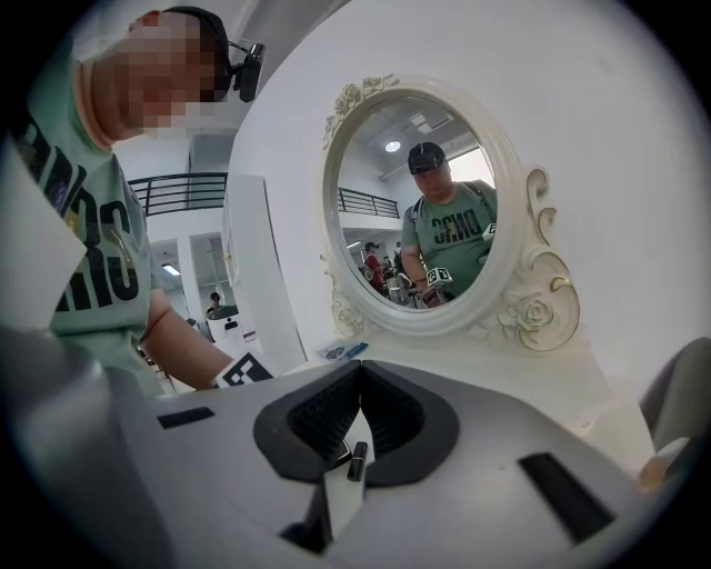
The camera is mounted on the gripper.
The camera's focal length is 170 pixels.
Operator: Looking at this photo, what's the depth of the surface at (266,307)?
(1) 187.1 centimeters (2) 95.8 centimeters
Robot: (2)
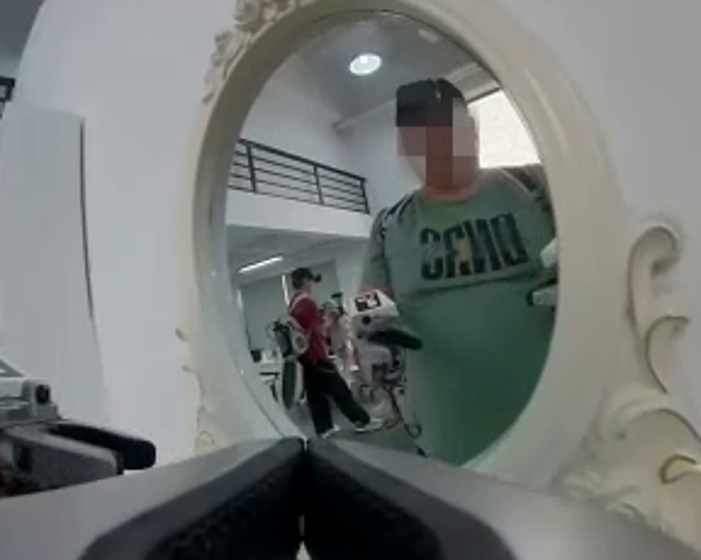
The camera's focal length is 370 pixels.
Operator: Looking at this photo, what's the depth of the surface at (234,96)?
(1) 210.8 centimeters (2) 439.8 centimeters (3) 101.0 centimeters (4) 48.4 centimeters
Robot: (4)
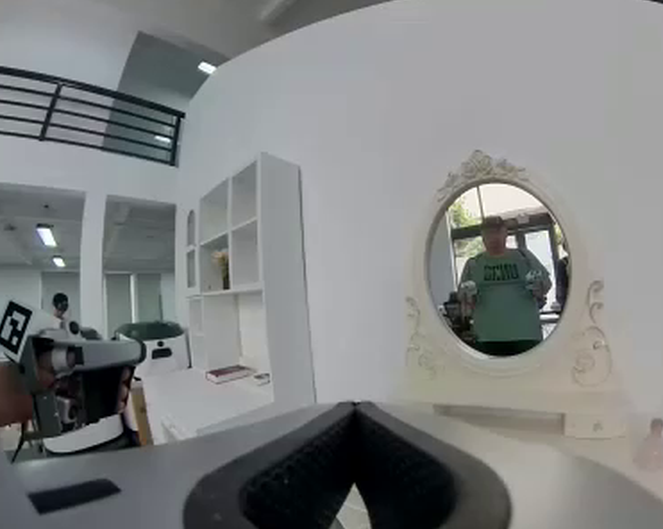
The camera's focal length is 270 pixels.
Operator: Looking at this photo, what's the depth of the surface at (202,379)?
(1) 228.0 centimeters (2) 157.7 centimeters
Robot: (2)
